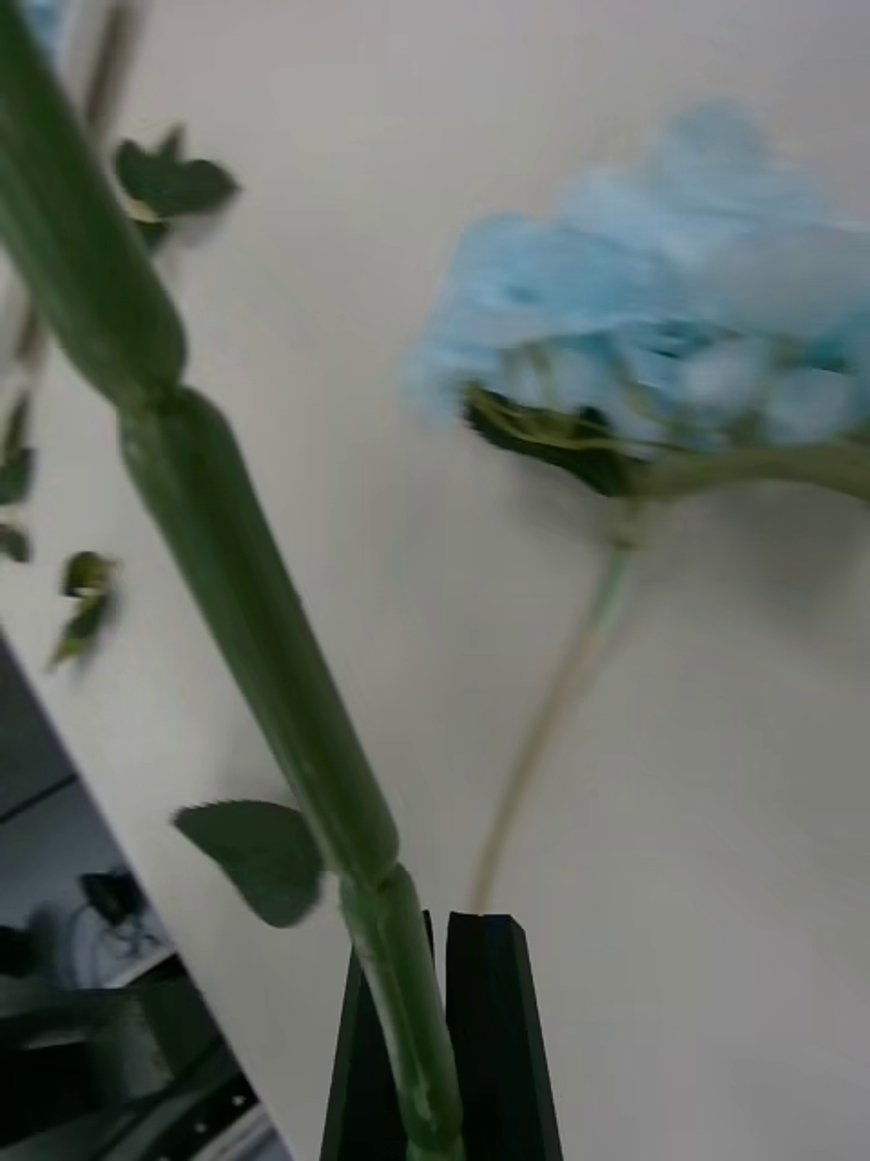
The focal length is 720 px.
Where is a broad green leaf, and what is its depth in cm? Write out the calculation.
Position in the image: (272, 860)
Endpoints: (222, 803), (315, 904)
Size in the image = sqrt((315 - 222)^2 + (904 - 803)^2) = 137 px
Actual size ≈ 7.3 cm
Distance from the camera = focal length * actual size / size in the image = 720 * 7.3 / 137 = 38.4 cm
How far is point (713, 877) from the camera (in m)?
0.24
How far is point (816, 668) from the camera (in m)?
0.22
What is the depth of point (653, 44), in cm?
26.4
